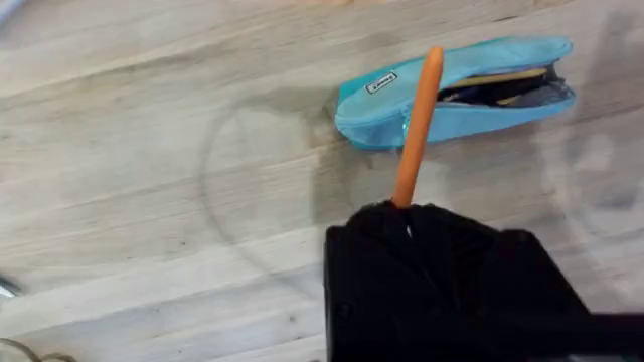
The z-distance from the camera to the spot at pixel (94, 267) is 0.442 m.
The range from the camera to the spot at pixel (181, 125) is 0.422 m.
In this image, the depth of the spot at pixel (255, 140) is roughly 0.426 m.
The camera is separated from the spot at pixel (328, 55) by 0.414 m.
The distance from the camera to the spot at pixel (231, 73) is 0.415 m.
